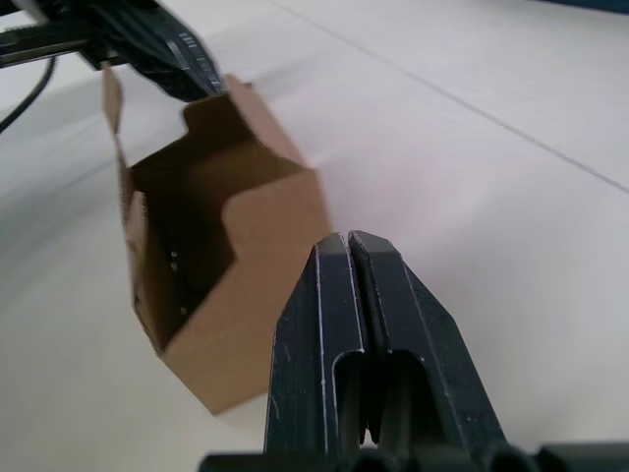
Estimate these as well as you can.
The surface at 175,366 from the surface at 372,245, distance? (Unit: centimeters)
8.4 centimeters.
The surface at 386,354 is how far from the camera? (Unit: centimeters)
5.9 centimeters.
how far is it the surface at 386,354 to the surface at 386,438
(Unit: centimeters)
1.7 centimeters.
